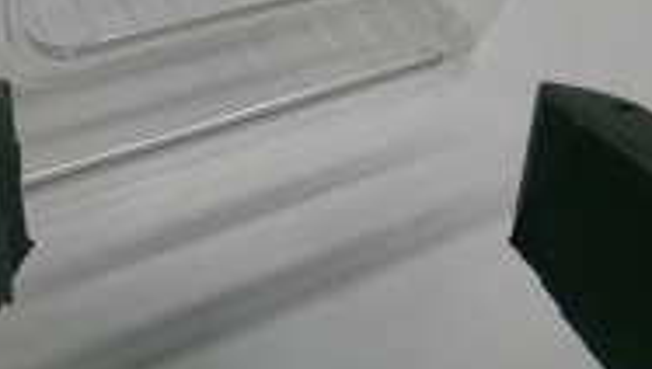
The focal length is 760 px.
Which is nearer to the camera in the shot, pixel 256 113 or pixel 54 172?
pixel 54 172

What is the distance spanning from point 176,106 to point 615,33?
0.130 metres

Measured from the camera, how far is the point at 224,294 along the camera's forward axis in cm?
14.6

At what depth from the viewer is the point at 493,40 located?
8.20 inches

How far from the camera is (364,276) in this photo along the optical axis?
0.158m

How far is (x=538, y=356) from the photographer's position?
0.159 metres

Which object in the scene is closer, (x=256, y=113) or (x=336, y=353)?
(x=336, y=353)

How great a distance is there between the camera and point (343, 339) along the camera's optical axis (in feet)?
0.488

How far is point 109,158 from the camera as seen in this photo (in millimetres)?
154

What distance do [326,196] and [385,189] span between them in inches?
0.56

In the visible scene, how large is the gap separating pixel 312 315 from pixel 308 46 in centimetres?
7.0

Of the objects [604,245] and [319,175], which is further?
[319,175]

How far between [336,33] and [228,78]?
0.033m

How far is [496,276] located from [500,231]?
12mm

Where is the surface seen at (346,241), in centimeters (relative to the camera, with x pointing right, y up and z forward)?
(0.4, -1.2, 16.1)

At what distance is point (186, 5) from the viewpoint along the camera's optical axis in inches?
7.21

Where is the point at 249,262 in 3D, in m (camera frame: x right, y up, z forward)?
(-0.016, -0.016, 0.152)

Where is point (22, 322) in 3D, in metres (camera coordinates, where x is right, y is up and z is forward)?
(-0.055, -0.025, 0.132)

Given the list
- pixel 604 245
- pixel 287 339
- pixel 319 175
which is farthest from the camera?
pixel 319 175

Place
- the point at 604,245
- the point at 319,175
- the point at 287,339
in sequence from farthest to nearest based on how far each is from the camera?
the point at 319,175 > the point at 287,339 > the point at 604,245

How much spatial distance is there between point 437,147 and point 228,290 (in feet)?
0.209

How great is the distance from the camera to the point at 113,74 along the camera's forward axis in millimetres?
166

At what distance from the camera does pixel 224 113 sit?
16.9cm
